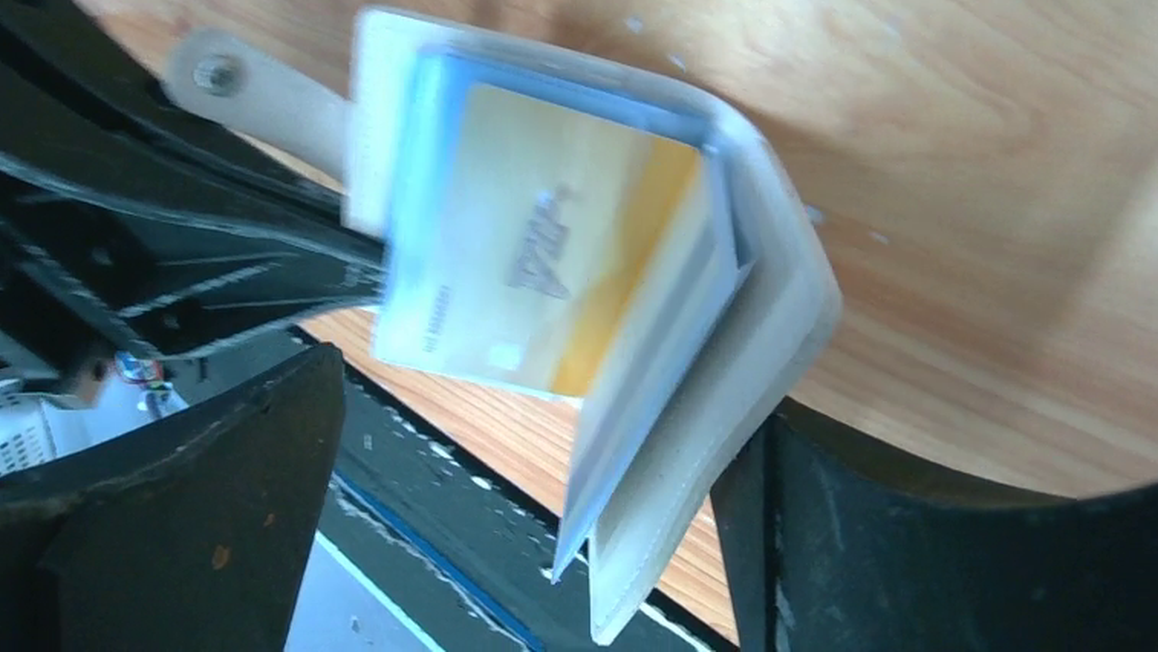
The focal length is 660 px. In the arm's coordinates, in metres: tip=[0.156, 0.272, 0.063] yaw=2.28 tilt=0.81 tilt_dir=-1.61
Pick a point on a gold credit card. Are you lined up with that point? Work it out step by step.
Gold credit card: pixel (516, 254)
Where the gripper would land if lowered straight down: (555, 338)
Error right in the picture ~ -0.006 m
Error up in the picture ~ 0.022 m
Picture right, in the arm's axes = (cos(yaw), sin(yaw)) = (cos(2.28), sin(2.28)) = (-0.651, 0.759)
Picture up, in the arm's axes = (-sin(yaw), cos(yaw)) = (-0.759, -0.651)
Move = error right * picture right + error up * picture up = -0.006 * (-0.651, 0.759) + 0.022 * (-0.759, -0.651) = (-0.013, -0.019) m
New position = tip + move = (0.156, 0.272) + (-0.013, -0.019) = (0.143, 0.253) m
Distance to move = sqrt((-0.013)**2 + (-0.019)**2) = 0.023 m
Lined up (within 0.02 m)? 0.023 >= 0.02, so no
